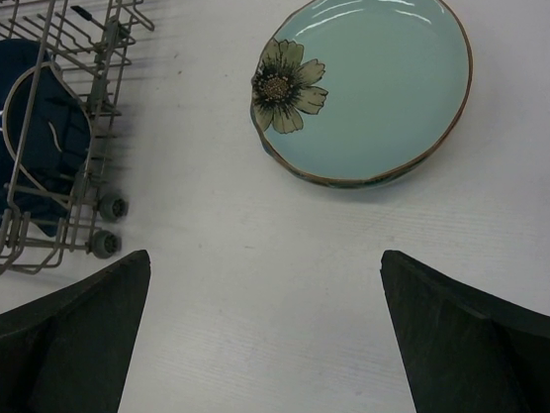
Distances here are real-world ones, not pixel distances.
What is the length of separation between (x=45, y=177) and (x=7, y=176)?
3.7 cm

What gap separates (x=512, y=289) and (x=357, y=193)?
0.16 meters

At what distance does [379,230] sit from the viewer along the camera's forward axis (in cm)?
38.6

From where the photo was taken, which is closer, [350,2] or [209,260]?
[350,2]

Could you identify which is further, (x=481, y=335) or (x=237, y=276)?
(x=237, y=276)

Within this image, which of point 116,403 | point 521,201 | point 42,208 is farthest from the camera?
point 42,208

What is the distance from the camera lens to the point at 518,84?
0.37 meters

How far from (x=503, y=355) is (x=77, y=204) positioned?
440 mm

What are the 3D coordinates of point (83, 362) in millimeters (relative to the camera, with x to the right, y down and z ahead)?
(-48, 39, 96)

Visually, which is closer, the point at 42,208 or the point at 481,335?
the point at 481,335

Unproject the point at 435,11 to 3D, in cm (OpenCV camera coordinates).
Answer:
(14.0, -17.0, 33.6)

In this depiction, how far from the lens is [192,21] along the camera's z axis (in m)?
0.51

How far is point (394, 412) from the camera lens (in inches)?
13.95

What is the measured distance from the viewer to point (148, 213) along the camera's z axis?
48.3 cm

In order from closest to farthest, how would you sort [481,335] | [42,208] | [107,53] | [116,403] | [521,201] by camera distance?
1. [481,335]
2. [116,403]
3. [521,201]
4. [42,208]
5. [107,53]

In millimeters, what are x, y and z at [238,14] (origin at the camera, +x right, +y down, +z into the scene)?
(-46, -245, 488)

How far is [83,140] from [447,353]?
45.6 centimetres

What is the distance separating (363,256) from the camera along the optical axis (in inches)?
15.24

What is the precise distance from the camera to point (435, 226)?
1.211 feet

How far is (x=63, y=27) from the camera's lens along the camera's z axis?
0.57 meters

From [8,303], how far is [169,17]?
0.46 m

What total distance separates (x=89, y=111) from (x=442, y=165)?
15.54 inches

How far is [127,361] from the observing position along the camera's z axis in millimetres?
126
